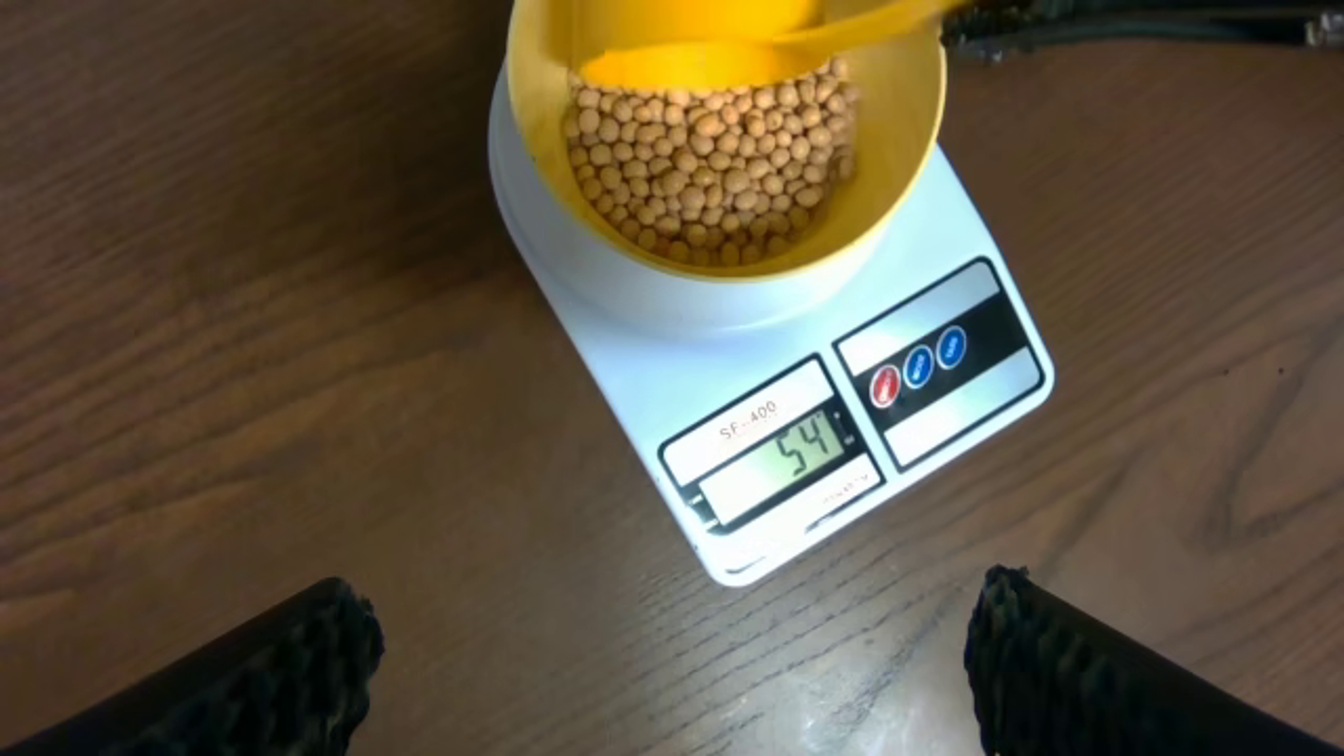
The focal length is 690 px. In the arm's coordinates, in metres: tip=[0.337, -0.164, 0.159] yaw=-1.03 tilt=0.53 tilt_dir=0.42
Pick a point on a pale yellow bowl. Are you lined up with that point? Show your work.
Pale yellow bowl: at (897, 66)
Going straight down, the gripper lands at: (645, 500)
Offset right in the picture: about 0.071 m
Offset up in the picture: about 0.134 m
Picture right, in the arm's axes = (cos(yaw), sin(yaw)) = (cos(-1.03), sin(-1.03)) = (0.515, -0.857)
Picture up, in the arm's axes = (-sin(yaw), cos(yaw)) = (0.857, 0.515)
Move = offset right * picture right + offset up * picture up = 0.071 * (0.515, -0.857) + 0.134 * (0.857, 0.515) = (0.151, 0.008) m
New position = tip + move = (0.337, -0.164) + (0.151, 0.008) = (0.488, -0.156) m
Length of the move = sqrt(0.151^2 + 0.008^2) = 0.151 m
Lined up (within 0.02 m)? 0.151 >= 0.02, so no
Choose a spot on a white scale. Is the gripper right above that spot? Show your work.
White scale: at (790, 418)
Going straight down, the gripper lands at: (645, 500)
Offset right in the picture: about 0.051 m
Offset up in the picture: about 0.031 m
Picture right, in the arm's axes = (cos(yaw), sin(yaw)) = (cos(-1.03), sin(-1.03)) = (0.515, -0.857)
Picture up, in the arm's axes = (-sin(yaw), cos(yaw)) = (0.857, 0.515)
Move = offset right * picture right + offset up * picture up = 0.051 * (0.515, -0.857) + 0.031 * (0.857, 0.515) = (0.053, -0.028) m
New position = tip + move = (0.337, -0.164) + (0.053, -0.028) = (0.390, -0.192) m
Length of the move = sqrt(0.053^2 + (-0.028)^2) = 0.060 m
Lined up (within 0.02 m)? 0.060 >= 0.02, so no
